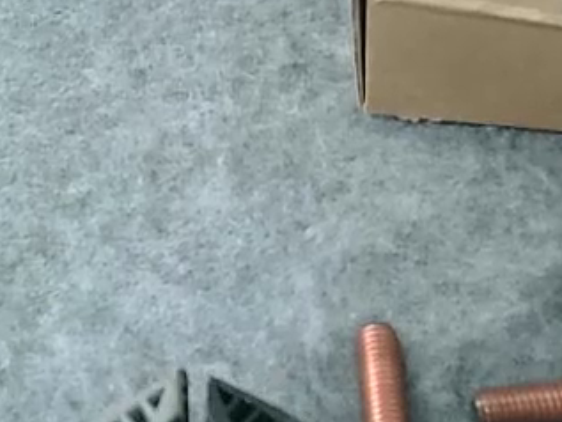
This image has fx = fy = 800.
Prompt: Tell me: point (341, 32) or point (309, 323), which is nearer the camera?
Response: Point (309, 323)

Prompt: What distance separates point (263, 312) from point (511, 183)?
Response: 0.066 metres

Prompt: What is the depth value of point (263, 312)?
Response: 0.182 metres

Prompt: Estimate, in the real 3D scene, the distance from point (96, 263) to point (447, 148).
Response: 0.091 metres

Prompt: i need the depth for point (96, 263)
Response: 0.197 metres

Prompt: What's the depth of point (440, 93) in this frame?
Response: 0.189 metres

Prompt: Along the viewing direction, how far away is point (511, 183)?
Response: 0.189 metres

